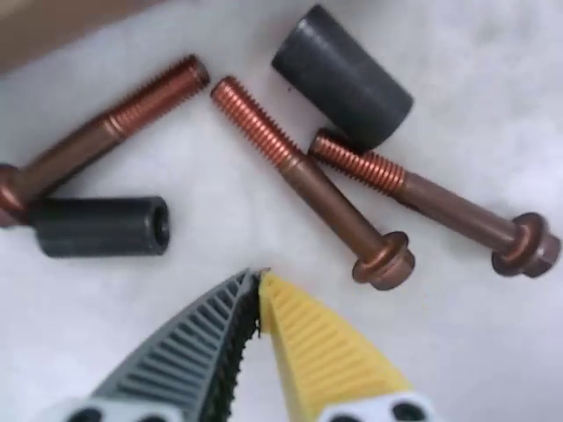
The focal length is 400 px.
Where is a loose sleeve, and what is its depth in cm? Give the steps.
Pixel: (343, 74)
Edges: (292, 31), (393, 132)
Size in pixels = sqrt((393 - 292)^2 + (132 - 31)^2) = 143 px
True size: about 3.8 cm
Depth = focal length * true size / size in pixels = 400 * 3.8 / 143 = 10.6 cm
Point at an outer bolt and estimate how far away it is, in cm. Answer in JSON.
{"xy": [440, 202], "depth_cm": 11.8}
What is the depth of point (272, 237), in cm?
13.4
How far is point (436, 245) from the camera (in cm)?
13.4
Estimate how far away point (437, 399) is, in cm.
15.1
